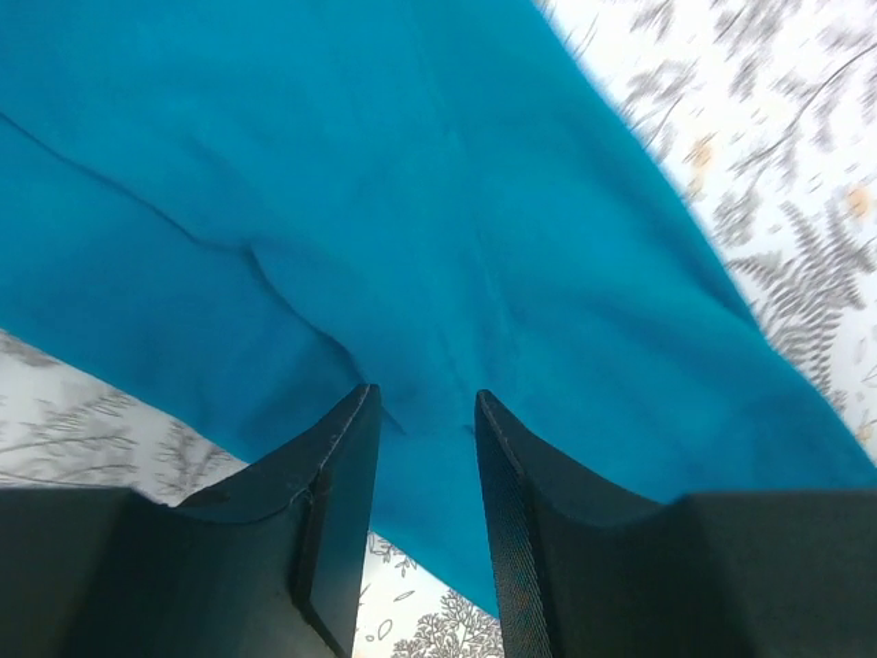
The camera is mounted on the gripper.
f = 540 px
Query: By how much, and which way, is the teal cloth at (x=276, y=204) off to the side of the gripper (centimetres)?
Result: Probably 4.3 cm to the left.
Query: Tell me whether the jaws would still fall short of the teal cloth once pushed 1.9 cm along their axis. (Y/N)
Result: Y
